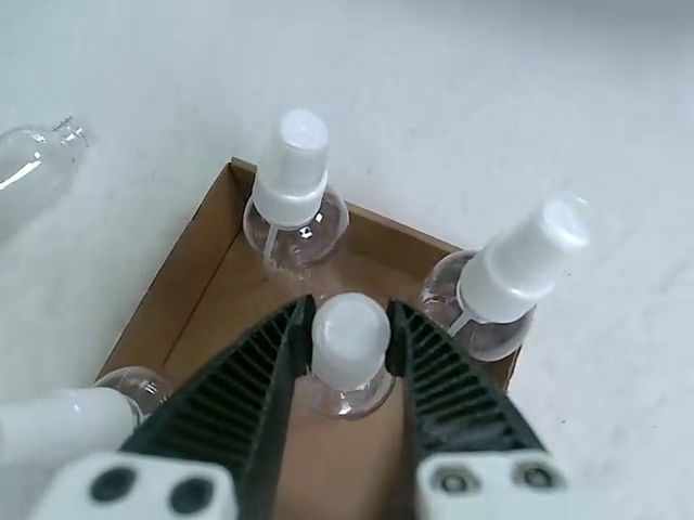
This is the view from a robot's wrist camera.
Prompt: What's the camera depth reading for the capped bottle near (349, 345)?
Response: 5.1 inches

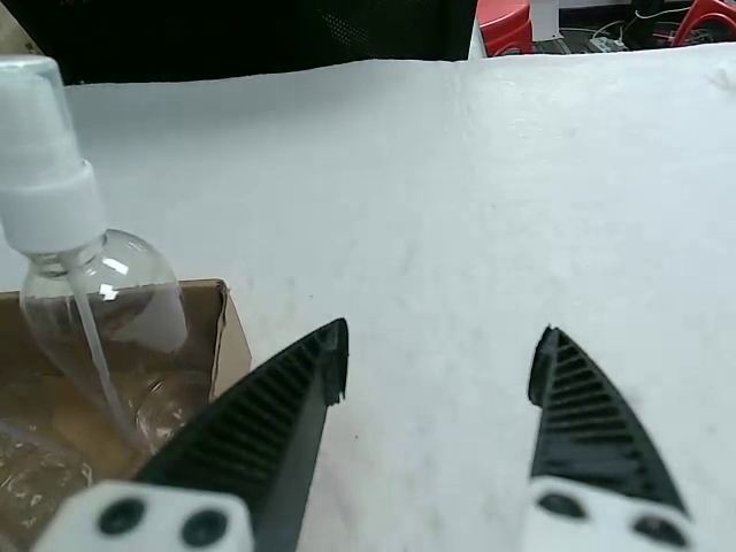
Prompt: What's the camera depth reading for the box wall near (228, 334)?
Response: 7.7 inches

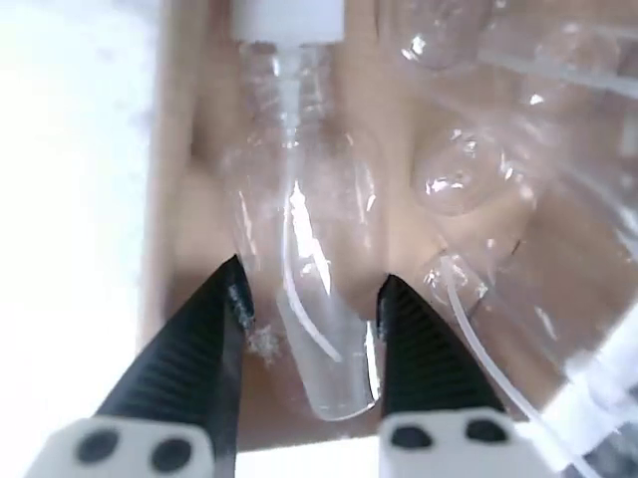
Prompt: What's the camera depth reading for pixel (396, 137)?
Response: 5.9 inches

